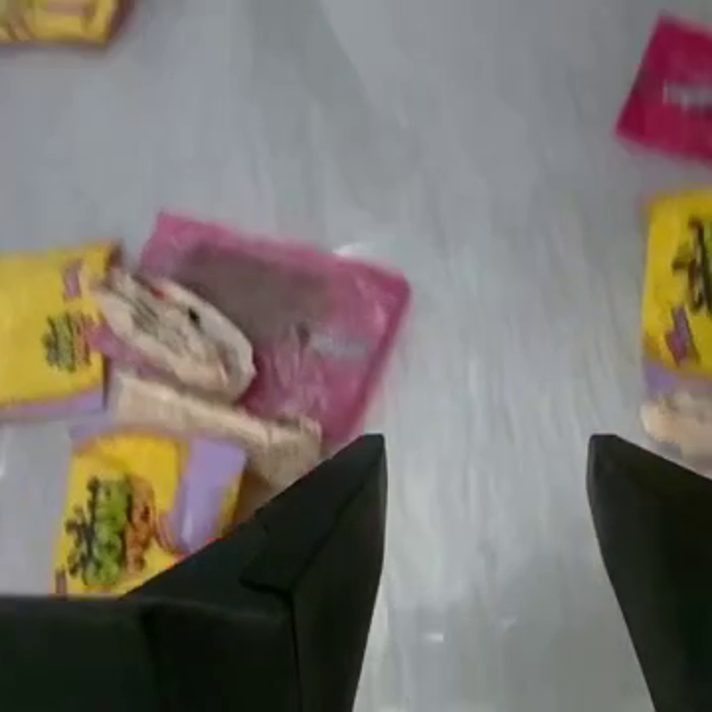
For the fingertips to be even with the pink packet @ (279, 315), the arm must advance 0.132 m.
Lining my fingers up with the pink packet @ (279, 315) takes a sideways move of 0.067 m to the left.
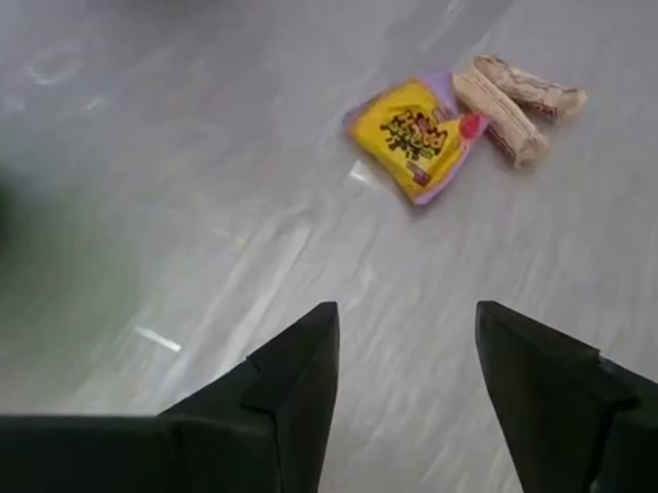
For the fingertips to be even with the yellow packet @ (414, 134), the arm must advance 0.185 m.
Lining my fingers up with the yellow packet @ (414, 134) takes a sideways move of 0.019 m to the right.
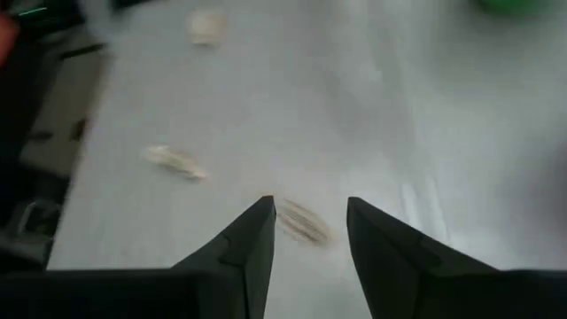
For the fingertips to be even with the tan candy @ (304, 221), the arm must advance 0.164 m.
